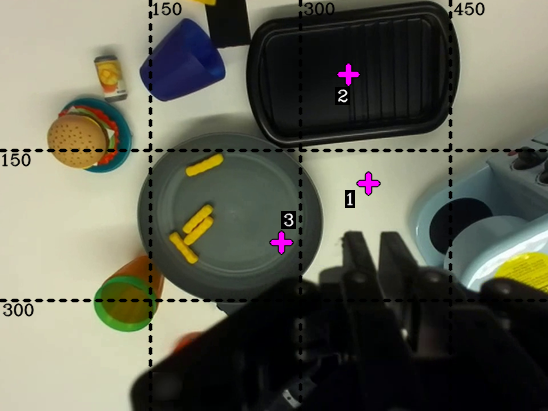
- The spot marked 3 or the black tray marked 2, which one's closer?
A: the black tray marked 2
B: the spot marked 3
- A
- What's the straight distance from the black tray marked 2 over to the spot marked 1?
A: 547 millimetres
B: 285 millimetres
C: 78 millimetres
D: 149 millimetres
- D
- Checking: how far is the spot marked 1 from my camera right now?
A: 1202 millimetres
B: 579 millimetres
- B
